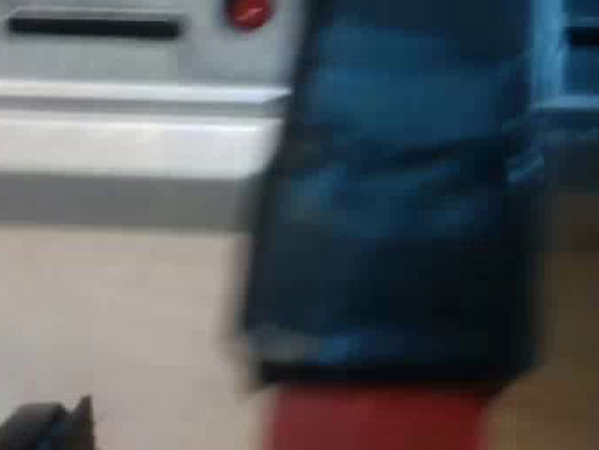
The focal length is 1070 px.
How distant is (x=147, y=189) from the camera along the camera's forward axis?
0.219m

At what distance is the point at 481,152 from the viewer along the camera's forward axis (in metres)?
0.089

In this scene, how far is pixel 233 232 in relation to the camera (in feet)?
0.853

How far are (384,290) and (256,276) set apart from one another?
0.011 m

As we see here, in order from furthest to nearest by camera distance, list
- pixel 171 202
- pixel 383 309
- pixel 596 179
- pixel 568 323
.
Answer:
1. pixel 568 323
2. pixel 171 202
3. pixel 596 179
4. pixel 383 309

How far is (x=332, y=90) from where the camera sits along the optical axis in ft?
0.302

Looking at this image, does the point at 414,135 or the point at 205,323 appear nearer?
the point at 414,135

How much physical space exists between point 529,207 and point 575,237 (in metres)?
0.136

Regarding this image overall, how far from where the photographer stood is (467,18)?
92mm

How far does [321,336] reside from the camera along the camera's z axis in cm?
8.8

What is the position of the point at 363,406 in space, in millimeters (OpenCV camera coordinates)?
(5, 15, 90)

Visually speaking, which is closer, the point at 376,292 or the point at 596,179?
the point at 376,292

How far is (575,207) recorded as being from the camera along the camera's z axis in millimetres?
206

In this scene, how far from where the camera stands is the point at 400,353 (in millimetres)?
87

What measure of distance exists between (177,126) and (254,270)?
0.123 meters

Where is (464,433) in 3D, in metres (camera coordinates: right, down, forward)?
(0.014, 0.017, 0.089)

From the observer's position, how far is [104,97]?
21.2cm

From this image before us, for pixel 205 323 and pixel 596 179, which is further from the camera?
pixel 205 323

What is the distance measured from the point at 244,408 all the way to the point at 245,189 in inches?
2.45

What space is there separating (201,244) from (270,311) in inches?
6.81

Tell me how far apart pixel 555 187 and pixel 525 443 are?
0.227ft

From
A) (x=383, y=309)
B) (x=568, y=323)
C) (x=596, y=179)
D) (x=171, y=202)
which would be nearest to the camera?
(x=383, y=309)

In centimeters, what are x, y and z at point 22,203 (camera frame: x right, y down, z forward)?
(-5.9, -0.5, 23.2)
